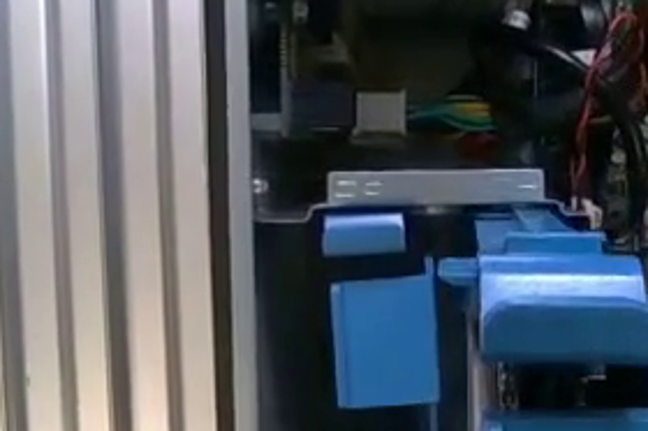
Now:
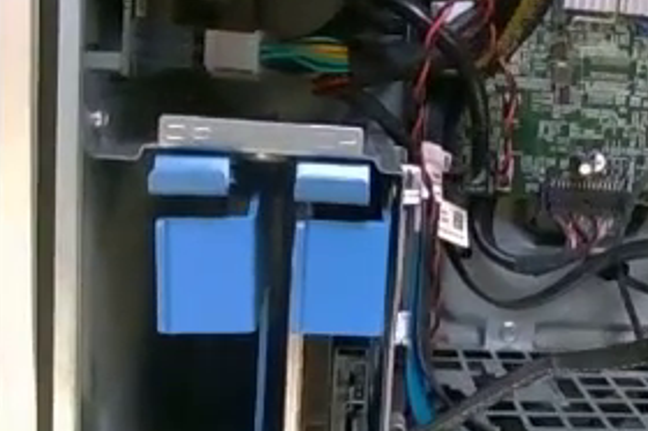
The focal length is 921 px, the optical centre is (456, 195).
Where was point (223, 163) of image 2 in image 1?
[397, 218]
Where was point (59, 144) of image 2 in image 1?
[230, 208]
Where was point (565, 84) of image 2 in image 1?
out of view
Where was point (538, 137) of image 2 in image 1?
out of view
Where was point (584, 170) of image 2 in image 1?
out of view
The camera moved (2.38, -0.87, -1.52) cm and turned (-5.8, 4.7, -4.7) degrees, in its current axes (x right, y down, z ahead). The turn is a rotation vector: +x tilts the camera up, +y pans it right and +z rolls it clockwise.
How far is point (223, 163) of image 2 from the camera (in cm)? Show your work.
Same point in image 1: (397, 218)
Lens distortion: small
Without the rotation = (397, 218) rotated by (5.8, -4.7, 4.7) degrees = (322, 116)
Parallax in x = 322 − 223 = 99 px
Pixels from centre = 322 − 456 = -134 px
Depth = (focal length × move right − pixels from centre × move ahead) ÷ parallax = (921 × 2.38 − (-134) × (-1.52)) ÷ 99 = (2191.98 − 203.68) ÷ 99 = 1988.3 ÷ 99 = 20.1 cm
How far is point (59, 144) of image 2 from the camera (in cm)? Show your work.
Same point in image 1: (230, 208)
Lens distortion: small
Without the rotation = (230, 208) rotated by (5.8, -4.7, 4.7) degrees = (150, 91)
Parallax in x = 150 − 59 = 91 px
Pixels from centre = 150 − 456 = -306 px
Depth = (focal length × move right − pixels from centre × move ahead) ÷ parallax = (921 × 2.38 − (-306) × (-1.52)) ÷ 91 = (2191.98 − 465.12) ÷ 91 = 1726.86 ÷ 91 = 19.0 cm
